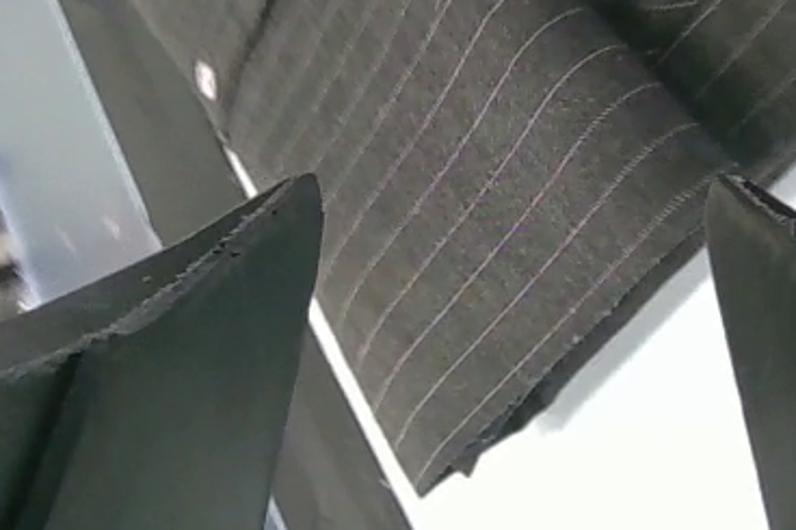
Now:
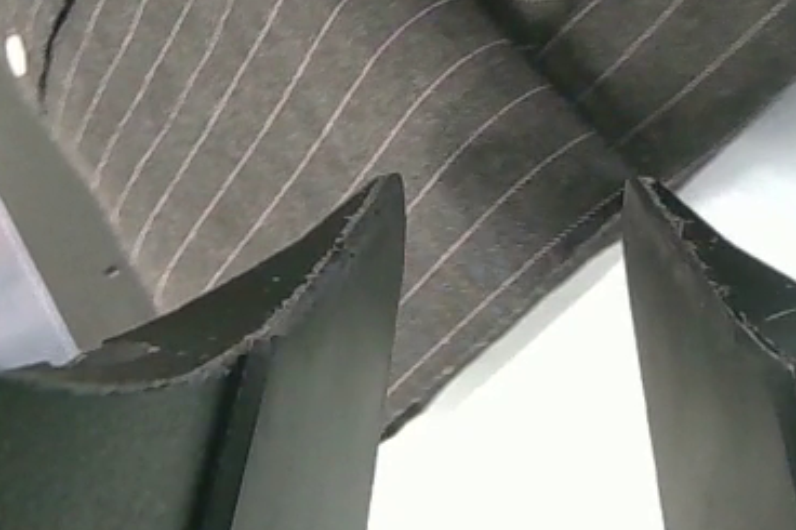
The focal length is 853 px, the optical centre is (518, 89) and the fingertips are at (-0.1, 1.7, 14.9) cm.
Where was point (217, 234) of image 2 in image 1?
[377, 223]
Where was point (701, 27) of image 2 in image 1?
out of view
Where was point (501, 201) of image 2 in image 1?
[620, 179]
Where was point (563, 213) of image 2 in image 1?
[672, 189]
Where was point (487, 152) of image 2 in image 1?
[608, 136]
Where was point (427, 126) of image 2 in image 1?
[558, 115]
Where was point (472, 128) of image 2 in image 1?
[595, 115]
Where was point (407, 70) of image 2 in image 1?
[542, 67]
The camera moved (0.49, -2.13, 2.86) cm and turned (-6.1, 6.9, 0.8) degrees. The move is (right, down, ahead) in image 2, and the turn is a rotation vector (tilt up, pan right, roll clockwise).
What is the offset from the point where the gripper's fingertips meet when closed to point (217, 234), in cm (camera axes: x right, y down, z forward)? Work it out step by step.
Match in image 1: (377, 223)
Lens distortion: small
Corrected for the turn = (377, 223) rotated by (6.1, -6.9, -0.8) degrees = (272, 136)
Parallax in y = 136 − 234 = -98 px
Pixels from centre = 136 − 89 = 47 px
Depth = (focal length × move down − pixels from centre × move ahead) / parallax = (853 × (-2.13) − 47 × 2.86) / (-98) = (-1816.89 − 134.42) / (-98) = -1951.31 / (-98) = 19.9 cm
Right of the camera = (x − centre x) × depth / focal length = (217 − 518) × 19.9 / 853 = -7.0 cm
Down from the camera = (y − centre y) × depth / focal length = (234 − 89) × 19.9 / 853 = 3.4 cm
Offset = (right, down, depth) − fingertips = (-7.0, 3.4, 19.9) − (-0.1, 1.7, 14.9) = (-6.9, 1.7, 5.0) cm
If I closed now, would that point be between the fingertips? no
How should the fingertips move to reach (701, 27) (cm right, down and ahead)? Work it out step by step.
Match in image 1: out of view, so can't triangulate
Depth by eye ≈ 13.9 cm
Right of the camera = (x − centre x) × depth / focal length = (701 − 518) × 13.9 / 853 = 3.0 cm
Down from the camera = (y − centre y) × depth / focal length = (27 − 89) × 13.9 / 853 = -1.0 cm
Offset = (right, down, depth) − fingertips = (3.0, -1.0, 13.9) − (-0.1, 1.7, 14.9) = (3.1, -2.7, -1.0) cm
If I closed now, would that point be between the fingertips? no
